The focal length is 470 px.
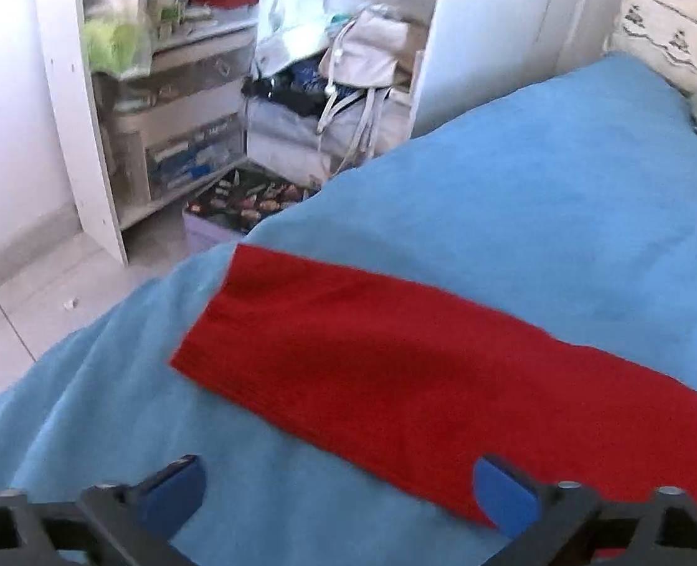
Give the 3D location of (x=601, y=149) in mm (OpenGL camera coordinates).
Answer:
(296, 169, -476)

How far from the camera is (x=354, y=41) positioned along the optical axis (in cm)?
70.2

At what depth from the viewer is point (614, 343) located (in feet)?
0.861

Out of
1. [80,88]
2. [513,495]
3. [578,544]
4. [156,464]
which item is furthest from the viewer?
[80,88]

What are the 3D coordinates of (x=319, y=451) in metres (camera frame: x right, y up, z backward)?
(-0.013, -0.072, -0.190)

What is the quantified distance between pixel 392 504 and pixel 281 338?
0.301 feet

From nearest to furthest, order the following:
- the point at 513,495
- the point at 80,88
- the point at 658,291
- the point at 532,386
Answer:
1. the point at 513,495
2. the point at 532,386
3. the point at 658,291
4. the point at 80,88

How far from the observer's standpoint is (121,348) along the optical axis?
0.703 ft

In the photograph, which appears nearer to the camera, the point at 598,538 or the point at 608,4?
the point at 598,538

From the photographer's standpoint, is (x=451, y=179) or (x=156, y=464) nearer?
(x=156, y=464)

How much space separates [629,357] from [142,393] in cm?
28.5

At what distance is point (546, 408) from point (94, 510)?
0.211 metres

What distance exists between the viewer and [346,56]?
718mm

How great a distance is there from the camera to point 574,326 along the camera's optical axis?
265 mm

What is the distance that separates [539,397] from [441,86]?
64.1 cm

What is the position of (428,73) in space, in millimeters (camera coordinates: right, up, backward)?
(124, 335, -672)

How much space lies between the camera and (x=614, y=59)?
957mm

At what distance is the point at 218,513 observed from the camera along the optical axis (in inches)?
6.45

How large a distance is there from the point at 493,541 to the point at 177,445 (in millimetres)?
144

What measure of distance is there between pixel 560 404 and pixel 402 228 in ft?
0.483

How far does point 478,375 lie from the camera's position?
22.2 cm

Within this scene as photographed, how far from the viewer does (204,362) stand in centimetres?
20.9

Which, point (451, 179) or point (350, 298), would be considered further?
point (451, 179)
